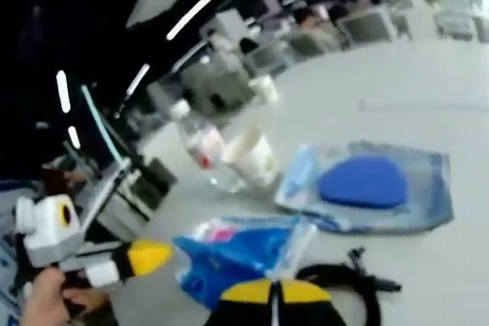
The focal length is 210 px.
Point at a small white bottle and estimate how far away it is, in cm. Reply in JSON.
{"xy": [201, 138], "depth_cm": 28.7}
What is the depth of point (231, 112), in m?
3.506
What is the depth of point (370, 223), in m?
0.189
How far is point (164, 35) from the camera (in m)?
3.238
